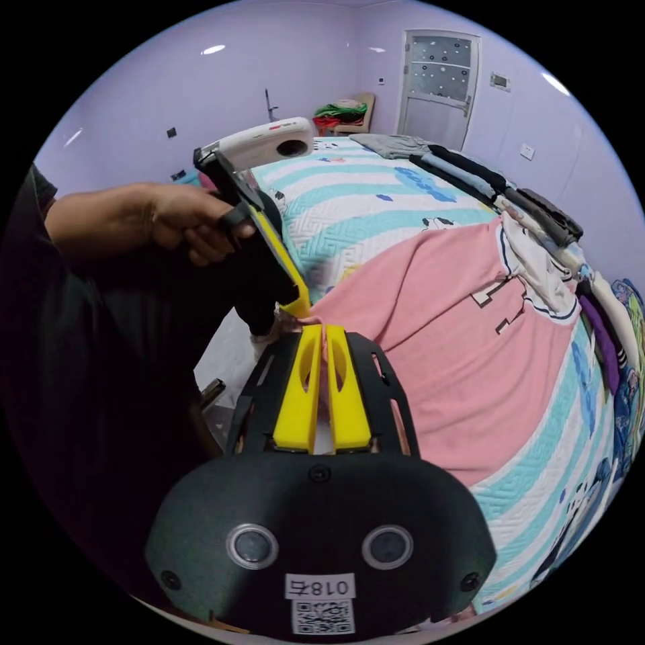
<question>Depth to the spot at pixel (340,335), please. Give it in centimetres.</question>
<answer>11.1 cm</answer>
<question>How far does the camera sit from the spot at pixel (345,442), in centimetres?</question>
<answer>5.9 cm</answer>
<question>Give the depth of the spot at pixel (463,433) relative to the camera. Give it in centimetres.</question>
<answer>12.3 cm</answer>
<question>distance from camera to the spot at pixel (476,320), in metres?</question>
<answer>0.158 m</answer>
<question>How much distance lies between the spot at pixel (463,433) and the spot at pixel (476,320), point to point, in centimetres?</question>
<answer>11.2 cm</answer>
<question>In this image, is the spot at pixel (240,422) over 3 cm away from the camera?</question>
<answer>Yes</answer>
